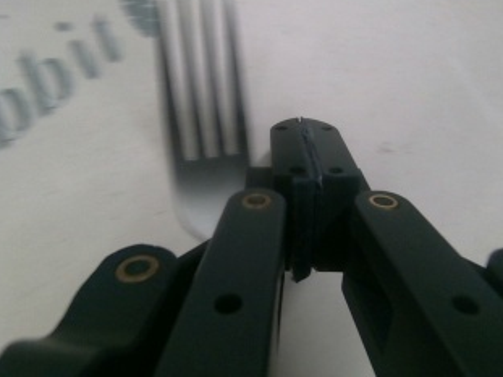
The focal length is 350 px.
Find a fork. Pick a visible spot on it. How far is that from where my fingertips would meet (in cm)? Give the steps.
Where the fingertips would meet: at (292, 167), depth ≈ 10.8 cm
Fork: at (209, 175), depth ≈ 10.3 cm
Forward = object depth − fingertip depth = 10.3 − 10.8 = -0.5 cm
Right of the fingertips ≈ -2.4 cm
Down from the fingertips ≈ 0.2 cm
Distance = √(forward² + right² + down²) = √((-0.5)² + (-2.4)² + 0.2²) = 2.5 cm
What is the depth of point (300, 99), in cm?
11.2
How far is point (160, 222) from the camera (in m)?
0.099
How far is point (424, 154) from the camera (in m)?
0.121
